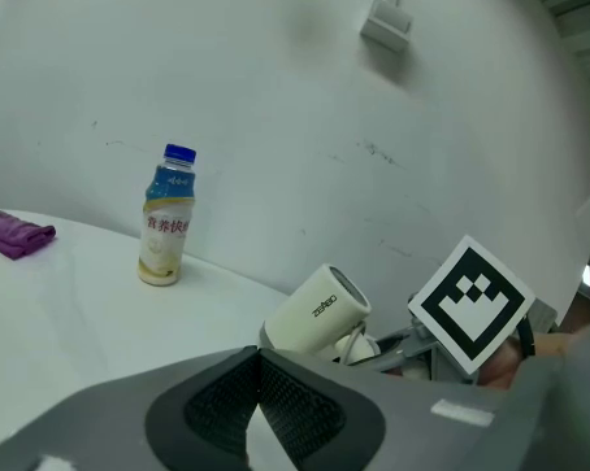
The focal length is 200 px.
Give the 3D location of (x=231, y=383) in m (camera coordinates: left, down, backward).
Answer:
(0.026, 0.066, -0.070)

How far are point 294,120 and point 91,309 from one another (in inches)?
16.71

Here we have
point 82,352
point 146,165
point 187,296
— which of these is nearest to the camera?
point 82,352

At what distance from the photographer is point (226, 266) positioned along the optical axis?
0.380m

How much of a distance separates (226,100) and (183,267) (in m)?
0.324

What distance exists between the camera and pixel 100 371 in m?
0.097

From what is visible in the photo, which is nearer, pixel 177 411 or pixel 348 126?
pixel 177 411

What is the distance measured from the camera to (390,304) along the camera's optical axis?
44.6 centimetres

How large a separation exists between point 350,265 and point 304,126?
0.931ft

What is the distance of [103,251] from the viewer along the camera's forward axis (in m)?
0.244

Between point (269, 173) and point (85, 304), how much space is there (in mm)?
350

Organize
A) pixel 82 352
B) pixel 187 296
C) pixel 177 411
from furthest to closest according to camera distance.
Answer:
1. pixel 187 296
2. pixel 82 352
3. pixel 177 411

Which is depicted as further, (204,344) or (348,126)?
(348,126)

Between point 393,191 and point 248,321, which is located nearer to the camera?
point 248,321

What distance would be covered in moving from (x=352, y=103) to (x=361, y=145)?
0.272 feet

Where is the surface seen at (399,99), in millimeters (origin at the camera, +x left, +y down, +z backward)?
(-217, -272, -347)

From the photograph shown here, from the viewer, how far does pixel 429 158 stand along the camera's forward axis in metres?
0.380

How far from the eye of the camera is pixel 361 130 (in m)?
0.353

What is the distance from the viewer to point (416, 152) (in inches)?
14.74

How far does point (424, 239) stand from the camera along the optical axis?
0.419m

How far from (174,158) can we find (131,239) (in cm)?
24.5

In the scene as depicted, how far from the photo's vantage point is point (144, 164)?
1.042 feet

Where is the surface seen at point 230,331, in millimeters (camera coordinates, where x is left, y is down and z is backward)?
(82, 128, -232)
